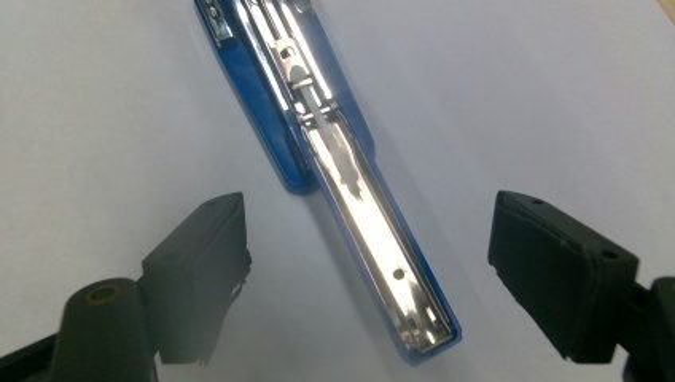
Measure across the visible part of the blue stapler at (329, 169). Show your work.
Real size ≈ 4.4 cm
Endpoints: (289, 190), (373, 148)
Size in the image = √((373 − 289)² + (190 − 148)²) = 94 px
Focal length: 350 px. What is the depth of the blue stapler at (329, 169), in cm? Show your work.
Distance = focal length × real size / size in the image = 350 × 4.4 / 94 = 16.4 cm
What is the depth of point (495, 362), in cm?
15.9
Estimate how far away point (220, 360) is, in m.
0.153
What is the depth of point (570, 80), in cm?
19.3
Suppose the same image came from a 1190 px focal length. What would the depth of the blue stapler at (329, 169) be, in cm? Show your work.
Distance = focal length × real size / size in the image = 1190 × 4.4 / 94 = 55.7 cm
